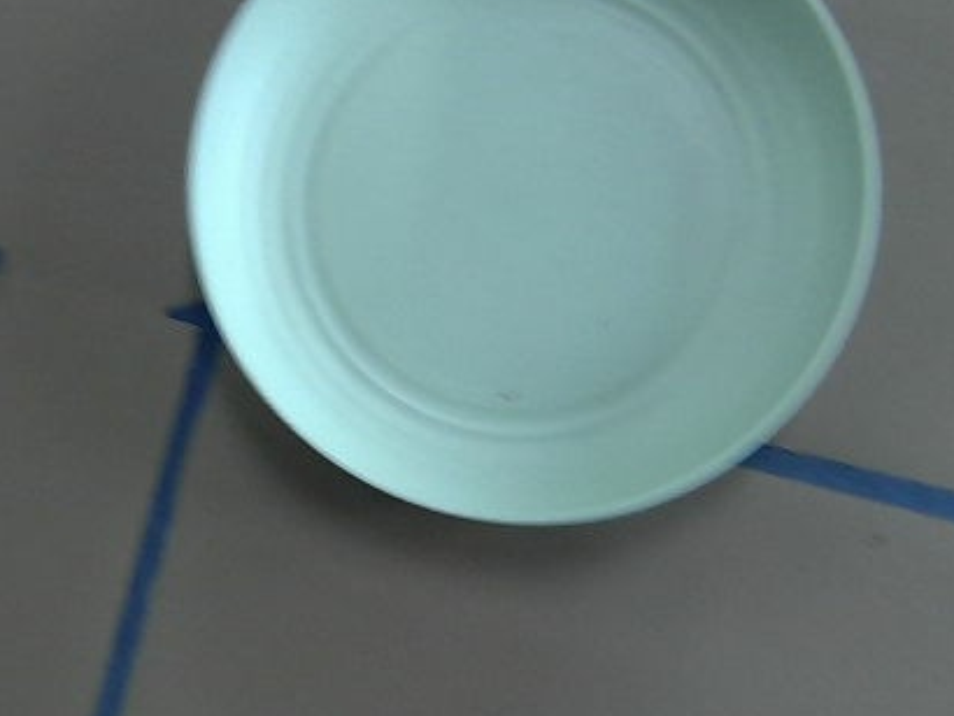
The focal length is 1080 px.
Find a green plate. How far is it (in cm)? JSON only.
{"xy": [538, 173], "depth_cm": 38.5}
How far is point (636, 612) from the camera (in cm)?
37.6
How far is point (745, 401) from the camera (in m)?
0.351
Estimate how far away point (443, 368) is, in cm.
38.3
